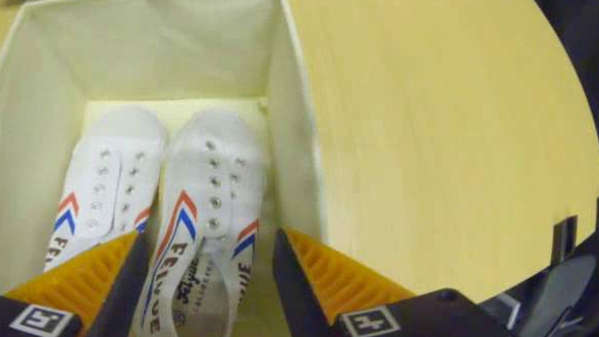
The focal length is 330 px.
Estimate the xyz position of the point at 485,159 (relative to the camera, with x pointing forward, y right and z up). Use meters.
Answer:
(0.352, 0.229, -0.002)

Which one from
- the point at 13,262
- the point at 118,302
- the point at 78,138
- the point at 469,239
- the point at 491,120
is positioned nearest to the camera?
the point at 118,302

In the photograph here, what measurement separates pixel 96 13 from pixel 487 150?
1.401ft

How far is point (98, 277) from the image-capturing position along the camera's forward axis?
4.04 inches

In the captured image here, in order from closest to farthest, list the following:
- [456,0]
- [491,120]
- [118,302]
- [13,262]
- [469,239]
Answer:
1. [118,302]
2. [13,262]
3. [469,239]
4. [491,120]
5. [456,0]

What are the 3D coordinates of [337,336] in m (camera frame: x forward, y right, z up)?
(0.082, 0.015, -0.056)

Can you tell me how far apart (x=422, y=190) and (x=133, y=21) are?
1.048 feet

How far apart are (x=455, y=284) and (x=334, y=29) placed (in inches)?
14.86

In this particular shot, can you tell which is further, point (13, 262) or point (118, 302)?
point (13, 262)

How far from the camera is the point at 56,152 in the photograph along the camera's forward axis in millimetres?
204

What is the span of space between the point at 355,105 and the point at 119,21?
0.261 meters

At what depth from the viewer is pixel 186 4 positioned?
0.561ft

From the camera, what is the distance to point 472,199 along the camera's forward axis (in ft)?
1.096

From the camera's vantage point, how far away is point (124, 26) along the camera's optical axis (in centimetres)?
17.7

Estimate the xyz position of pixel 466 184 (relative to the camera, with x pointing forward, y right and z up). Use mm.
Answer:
(340, 192, -31)

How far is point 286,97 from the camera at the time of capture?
207mm

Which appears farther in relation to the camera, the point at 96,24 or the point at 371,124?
the point at 371,124

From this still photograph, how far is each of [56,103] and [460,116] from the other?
42.7cm

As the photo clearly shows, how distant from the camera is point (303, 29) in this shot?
377mm

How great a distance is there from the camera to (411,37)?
1.324ft

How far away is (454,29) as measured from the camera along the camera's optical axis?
0.426 m

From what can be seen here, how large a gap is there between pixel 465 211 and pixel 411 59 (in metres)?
0.226
